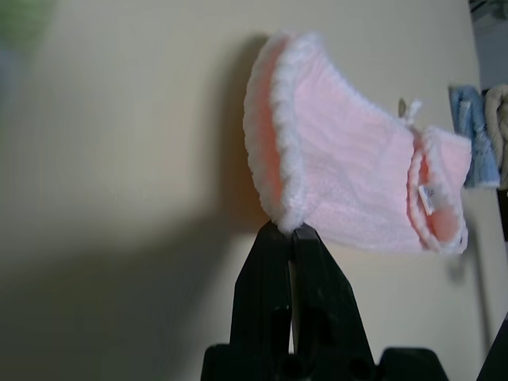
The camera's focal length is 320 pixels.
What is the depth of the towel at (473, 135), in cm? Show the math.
Real span ≈ 16.1 cm
Edge pixels: (464, 85), (483, 187)
Span in pixels = sqrt((483 - 464)^2 + (187 - 85)^2) = 104 px
Distance = focal length * real span / span in pixels = 320 * 16.1 / 104 = 49.5 cm
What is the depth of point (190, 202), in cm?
14.0
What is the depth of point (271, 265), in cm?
9.1
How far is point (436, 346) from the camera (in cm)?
34.5
